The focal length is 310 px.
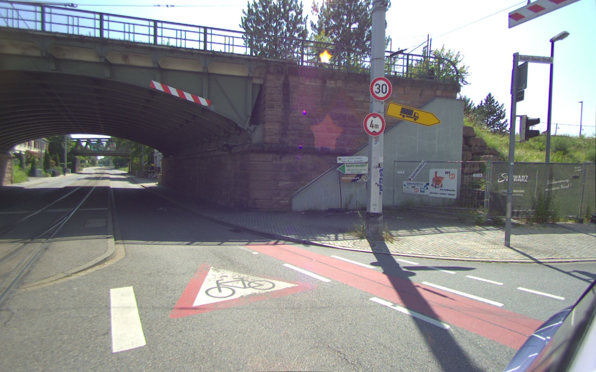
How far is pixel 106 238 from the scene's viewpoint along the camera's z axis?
6616 millimetres

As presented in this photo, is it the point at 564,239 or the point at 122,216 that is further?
the point at 122,216

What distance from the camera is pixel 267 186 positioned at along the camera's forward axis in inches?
483

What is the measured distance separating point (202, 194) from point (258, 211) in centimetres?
773

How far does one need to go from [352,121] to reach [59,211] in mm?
11565

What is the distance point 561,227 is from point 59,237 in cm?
1331

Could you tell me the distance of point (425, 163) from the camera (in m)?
11.6

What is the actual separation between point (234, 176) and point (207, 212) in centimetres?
224

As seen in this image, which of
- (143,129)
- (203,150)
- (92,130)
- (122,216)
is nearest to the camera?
(122,216)

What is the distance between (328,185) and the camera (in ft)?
41.5

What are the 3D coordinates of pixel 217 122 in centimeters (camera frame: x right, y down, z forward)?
(-343, -260, 1382)

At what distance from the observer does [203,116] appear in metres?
13.7

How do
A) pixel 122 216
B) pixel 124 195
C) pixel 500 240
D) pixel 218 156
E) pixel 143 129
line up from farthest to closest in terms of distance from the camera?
pixel 143 129 → pixel 124 195 → pixel 218 156 → pixel 122 216 → pixel 500 240

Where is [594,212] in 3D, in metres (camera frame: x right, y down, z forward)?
(10.18, 0.98, 10.44)

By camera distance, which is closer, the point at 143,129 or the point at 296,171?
the point at 296,171

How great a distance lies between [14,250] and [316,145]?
31.3 feet

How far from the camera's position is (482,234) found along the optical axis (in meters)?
8.18

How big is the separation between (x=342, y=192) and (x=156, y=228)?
23.6ft

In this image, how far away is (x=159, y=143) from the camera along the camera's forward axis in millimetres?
27265

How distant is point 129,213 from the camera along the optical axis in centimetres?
1196

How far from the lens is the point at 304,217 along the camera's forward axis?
35.8ft

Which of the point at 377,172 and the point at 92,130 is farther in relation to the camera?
the point at 92,130

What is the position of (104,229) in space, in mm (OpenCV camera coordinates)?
(-4668, 1124, 7596)
